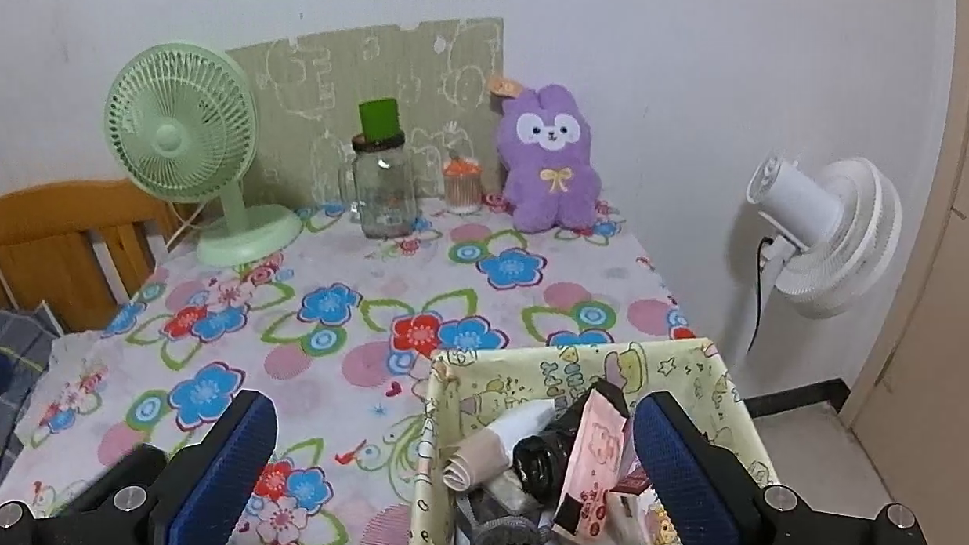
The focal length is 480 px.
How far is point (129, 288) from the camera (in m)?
0.842
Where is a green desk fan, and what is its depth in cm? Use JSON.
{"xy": [181, 114], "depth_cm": 48.3}
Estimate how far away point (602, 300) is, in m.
0.512
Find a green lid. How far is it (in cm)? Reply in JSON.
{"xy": [381, 121], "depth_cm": 59.8}
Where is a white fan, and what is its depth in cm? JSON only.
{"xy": [838, 224], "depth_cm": 58.1}
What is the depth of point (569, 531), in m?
0.228
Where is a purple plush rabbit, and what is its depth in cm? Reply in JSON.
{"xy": [542, 136], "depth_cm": 64.2}
